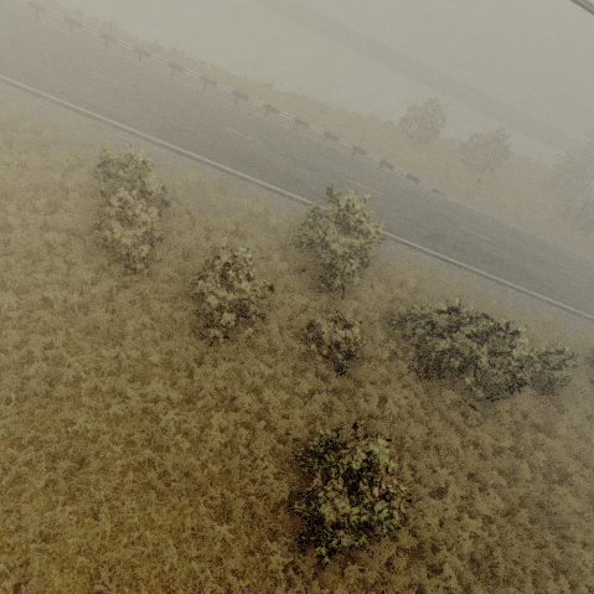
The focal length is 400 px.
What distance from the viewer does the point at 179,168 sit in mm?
17642

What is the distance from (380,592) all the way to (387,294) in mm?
11007

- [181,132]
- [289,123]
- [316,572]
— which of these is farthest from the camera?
[289,123]

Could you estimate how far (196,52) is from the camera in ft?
94.6

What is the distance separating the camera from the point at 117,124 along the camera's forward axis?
17782 mm

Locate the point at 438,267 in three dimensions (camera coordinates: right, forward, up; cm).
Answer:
(714, 2127, 153)

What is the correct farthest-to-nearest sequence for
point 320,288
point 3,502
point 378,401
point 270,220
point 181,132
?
point 181,132 → point 270,220 → point 320,288 → point 378,401 → point 3,502

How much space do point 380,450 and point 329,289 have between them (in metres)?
7.59

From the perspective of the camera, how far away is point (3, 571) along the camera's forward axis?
7.09m

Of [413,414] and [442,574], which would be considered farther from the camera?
[413,414]

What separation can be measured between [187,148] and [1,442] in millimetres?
14846

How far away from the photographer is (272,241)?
1675 centimetres

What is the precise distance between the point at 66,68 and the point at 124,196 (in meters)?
12.5

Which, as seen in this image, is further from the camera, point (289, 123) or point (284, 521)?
point (289, 123)

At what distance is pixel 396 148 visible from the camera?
29257 mm

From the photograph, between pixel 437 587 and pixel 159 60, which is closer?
pixel 437 587

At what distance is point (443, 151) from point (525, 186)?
8.20 meters

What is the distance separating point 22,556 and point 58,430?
260 centimetres

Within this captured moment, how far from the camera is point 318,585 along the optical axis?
31.3 ft
